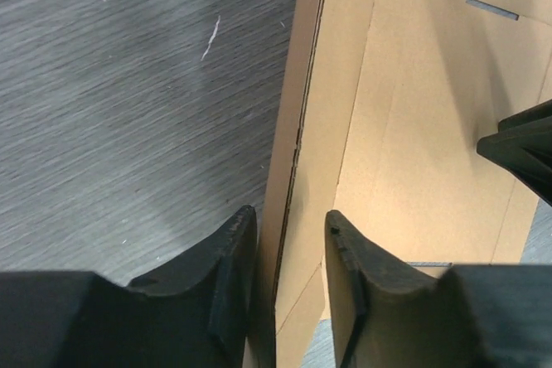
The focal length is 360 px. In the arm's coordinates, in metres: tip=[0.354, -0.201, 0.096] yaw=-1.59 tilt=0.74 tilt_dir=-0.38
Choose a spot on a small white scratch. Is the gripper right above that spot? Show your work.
Small white scratch: at (218, 16)
Spot straight below the gripper: (250, 177)
Error right in the picture ≈ -0.017 m
Error up in the picture ≈ 0.093 m
Picture right, in the arm's axes = (cos(yaw), sin(yaw)) = (cos(-1.59), sin(-1.59)) = (-0.019, -1.000)
Picture up, in the arm's axes = (-sin(yaw), cos(yaw)) = (1.000, -0.019)
Move = error right × picture right + error up × picture up = -0.017 × (-0.019, -1.000) + 0.093 × (1.000, -0.019) = (0.093, 0.015) m
Goal = tip + move = (0.354, -0.201) + (0.093, 0.015) = (0.447, -0.186) m
Distance to move = √(0.093² + 0.015²) = 0.094 m
Lined up (within 0.02 m)? 0.094 ≥ 0.02, so no
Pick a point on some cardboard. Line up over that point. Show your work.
Cardboard: at (413, 67)
Spot straight below the gripper: (250, 177)
Error right in the picture ≈ 0.112 m
Error up in the picture ≈ 0.069 m
Picture right, in the arm's axes = (cos(yaw), sin(yaw)) = (cos(-1.59), sin(-1.59)) = (-0.019, -1.000)
Picture up, in the arm's axes = (-sin(yaw), cos(yaw)) = (1.000, -0.019)
Move = error right × picture right + error up × picture up = 0.112 × (-0.019, -1.000) + 0.069 × (1.000, -0.019) = (0.067, -0.113) m
Goal = tip + move = (0.354, -0.201) + (0.067, -0.113) = (0.421, -0.314) m
Distance to move = √(0.067² + (-0.113)²) = 0.131 m
Lined up before the move (within 0.02 m)? 0.131 ≥ 0.02, so no
